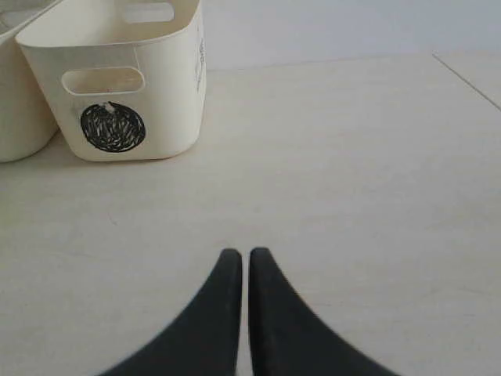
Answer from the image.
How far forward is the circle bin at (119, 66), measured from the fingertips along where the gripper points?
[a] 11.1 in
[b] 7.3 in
a
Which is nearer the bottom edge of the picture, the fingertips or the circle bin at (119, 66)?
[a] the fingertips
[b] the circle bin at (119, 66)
a
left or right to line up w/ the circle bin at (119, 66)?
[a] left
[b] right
a
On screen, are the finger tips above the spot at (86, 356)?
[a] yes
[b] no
a
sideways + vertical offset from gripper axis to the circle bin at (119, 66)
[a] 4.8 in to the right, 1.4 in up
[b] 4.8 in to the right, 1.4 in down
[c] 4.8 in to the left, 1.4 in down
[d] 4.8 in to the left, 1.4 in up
d
